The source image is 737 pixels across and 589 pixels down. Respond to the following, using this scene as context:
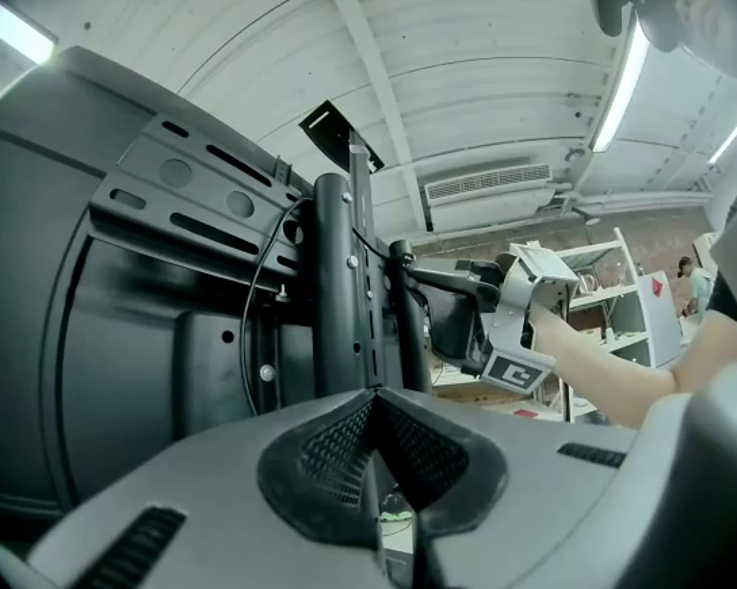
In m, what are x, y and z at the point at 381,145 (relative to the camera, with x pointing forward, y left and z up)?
(1.637, -0.118, 1.369)

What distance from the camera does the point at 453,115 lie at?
53.60 inches

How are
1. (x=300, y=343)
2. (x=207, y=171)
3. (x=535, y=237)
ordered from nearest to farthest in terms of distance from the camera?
1. (x=207, y=171)
2. (x=300, y=343)
3. (x=535, y=237)

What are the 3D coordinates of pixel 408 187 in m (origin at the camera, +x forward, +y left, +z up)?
(2.061, -0.434, 1.167)

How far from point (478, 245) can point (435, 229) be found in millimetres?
628

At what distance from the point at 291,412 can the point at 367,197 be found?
1.378 feet

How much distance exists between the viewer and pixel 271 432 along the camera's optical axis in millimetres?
63

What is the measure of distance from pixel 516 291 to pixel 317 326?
210 millimetres

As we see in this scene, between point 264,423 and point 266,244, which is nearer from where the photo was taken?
point 264,423

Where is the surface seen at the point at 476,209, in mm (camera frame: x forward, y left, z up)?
(2230, -1312, 1046)

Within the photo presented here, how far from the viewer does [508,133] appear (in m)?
1.43

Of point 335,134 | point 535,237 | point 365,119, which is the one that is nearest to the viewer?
point 335,134

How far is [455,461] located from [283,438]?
61 millimetres

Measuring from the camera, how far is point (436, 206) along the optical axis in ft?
7.26

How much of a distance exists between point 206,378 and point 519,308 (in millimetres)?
330

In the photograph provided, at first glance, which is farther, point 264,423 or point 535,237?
point 535,237

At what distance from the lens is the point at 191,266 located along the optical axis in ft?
0.51

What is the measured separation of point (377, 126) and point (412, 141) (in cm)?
37.2

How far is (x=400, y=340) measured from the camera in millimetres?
422

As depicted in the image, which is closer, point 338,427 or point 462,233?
point 338,427

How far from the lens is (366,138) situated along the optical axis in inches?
61.48

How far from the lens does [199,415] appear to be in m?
0.16

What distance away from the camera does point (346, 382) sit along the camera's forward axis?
19.6 cm
